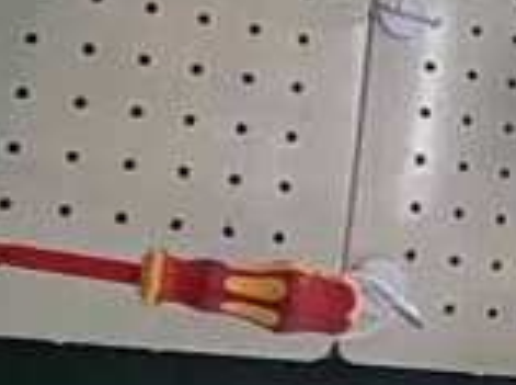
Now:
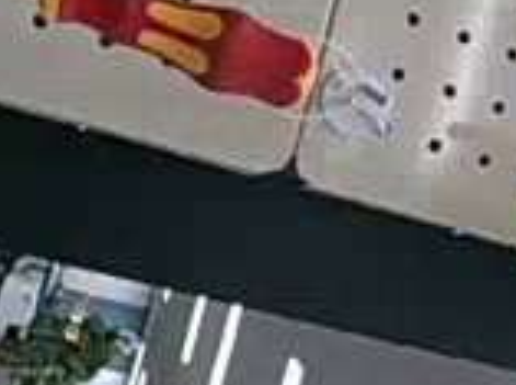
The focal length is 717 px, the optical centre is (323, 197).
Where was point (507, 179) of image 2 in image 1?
[514, 325]
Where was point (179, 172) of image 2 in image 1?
[236, 365]
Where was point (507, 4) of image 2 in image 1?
[490, 178]
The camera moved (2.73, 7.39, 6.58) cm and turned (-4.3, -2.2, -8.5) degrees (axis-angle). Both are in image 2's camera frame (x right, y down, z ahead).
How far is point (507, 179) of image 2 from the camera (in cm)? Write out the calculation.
Match in image 1: (514, 325)
Lens distortion: small
Corrected for the turn = (514, 325) rotated by (4.3, 2.2, 8.5) degrees = (524, 300)
Disparity in y = 300 - 179 = 121 px
Pixels from centre = 300 - 197 = 103 px
Depth = (focal length × move down - pixels from centre × move ahead) / disparity = (717 × 7.39 - 103 × 6.58) / 121 = (5298.63 - 677.74) / 121 = 4620.89 / 121 = 38.2 cm
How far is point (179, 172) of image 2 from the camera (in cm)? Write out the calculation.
Match in image 1: (236, 365)
Lens distortion: small
Corrected for the turn = (236, 365) rotated by (4.3, 2.2, 8.5) degrees = (245, 296)
Disparity in y = 296 - 172 = 124 px
Pixels from centre = 296 - 197 = 99 px
Depth = (focal length × move down - pixels from centre × move ahead) / disparity = (717 × 7.39 - 99 × 6.58) / 124 = (5298.63 - 651.42) / 124 = 4647.21 / 124 = 37.5 cm
